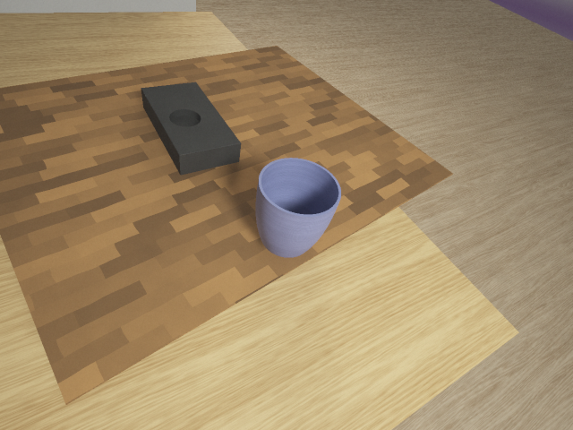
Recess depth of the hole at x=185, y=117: 0.009 m
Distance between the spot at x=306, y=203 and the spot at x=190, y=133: 0.160 m
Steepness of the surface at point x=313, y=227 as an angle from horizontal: 88°
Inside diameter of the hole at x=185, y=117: 0.037 m
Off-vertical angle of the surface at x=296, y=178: 3°
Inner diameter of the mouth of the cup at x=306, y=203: 0.070 m
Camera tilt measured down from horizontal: 47°
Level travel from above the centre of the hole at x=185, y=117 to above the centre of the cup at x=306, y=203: 0.192 m
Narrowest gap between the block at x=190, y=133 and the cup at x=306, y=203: 0.089 m
